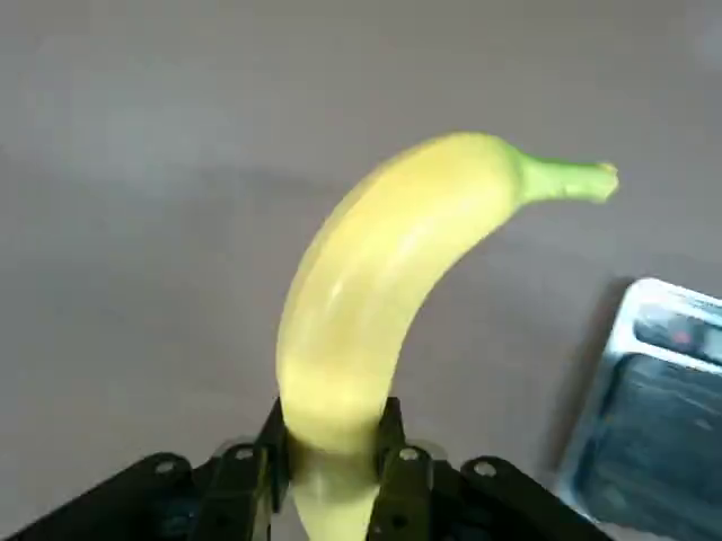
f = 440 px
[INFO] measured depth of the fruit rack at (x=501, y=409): not in this picture
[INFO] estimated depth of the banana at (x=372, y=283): 114mm
